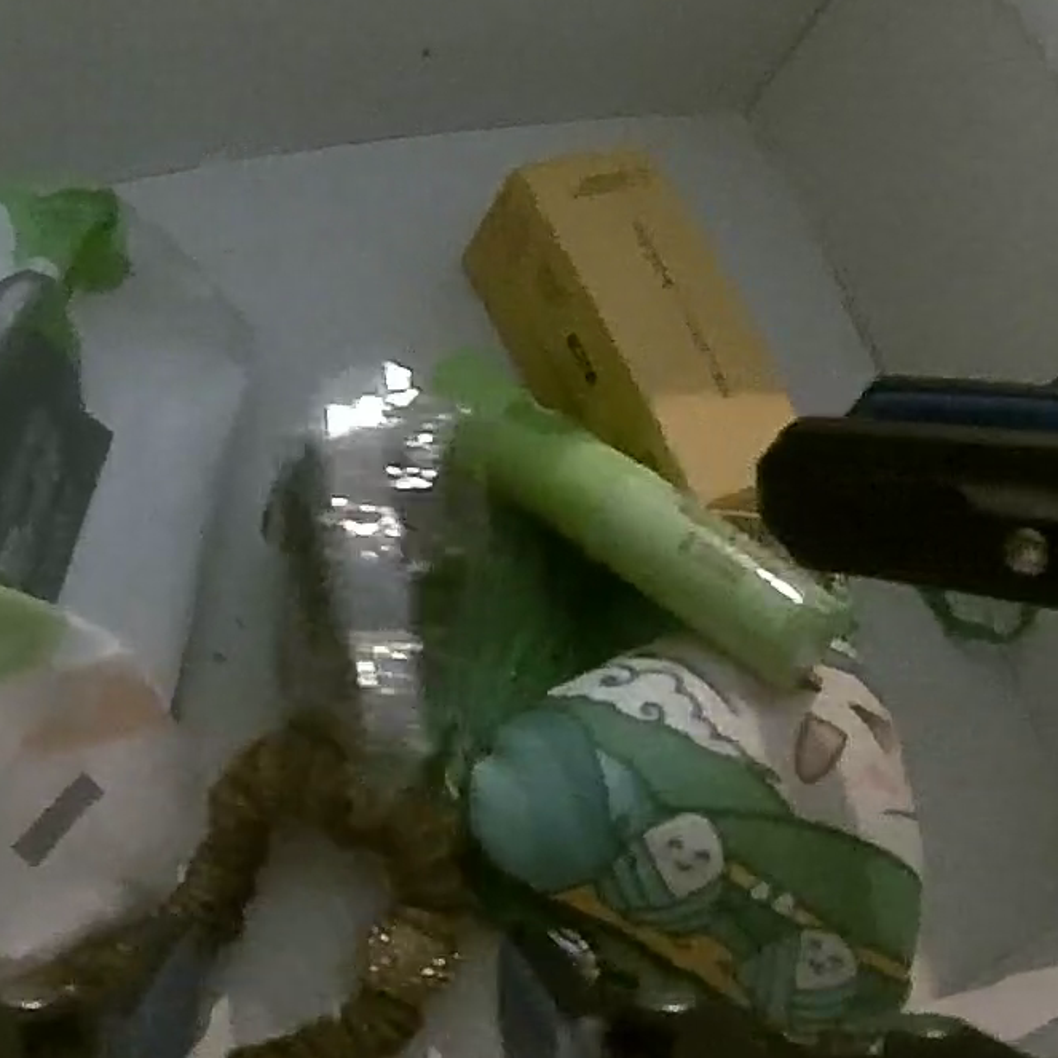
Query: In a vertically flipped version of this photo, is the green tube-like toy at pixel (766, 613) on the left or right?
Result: Right
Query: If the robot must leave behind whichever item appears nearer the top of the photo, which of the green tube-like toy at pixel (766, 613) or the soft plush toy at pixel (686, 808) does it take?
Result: The soft plush toy
